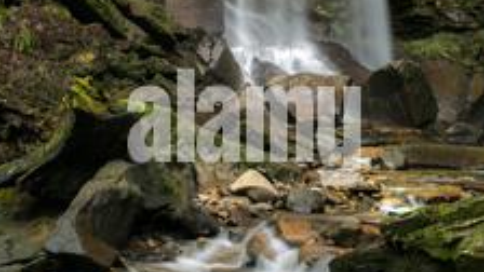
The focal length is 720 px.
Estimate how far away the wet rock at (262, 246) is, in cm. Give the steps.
Opposite edges: (256, 233), (255, 266)
Actual size ≈ 25.7 cm
Size in pixels = √((256 − 255)² + (266 − 233)²) = 33 px
Distance from the camera = focal length × actual size ÷ size in pixels = 720 × 25.7 ÷ 33 = 560.7 cm
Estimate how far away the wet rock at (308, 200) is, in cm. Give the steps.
Opposite edges: (285, 200), (325, 200)
Actual size ≈ 37.5 cm
Size in pixels = 325 − 285 = 40 px
Distance from the camera = focal length × actual size ÷ size in pixels = 720 × 37.5 ÷ 40 = 675.0 cm
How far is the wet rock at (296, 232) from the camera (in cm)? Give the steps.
Opposite edges: (276, 230), (316, 230)
Actual size ≈ 32.4 cm
Size in pixels = 316 − 276 = 40 px
Distance from the camera = focal length × actual size ÷ size in pixels = 720 × 32.4 ÷ 40 = 583.2 cm
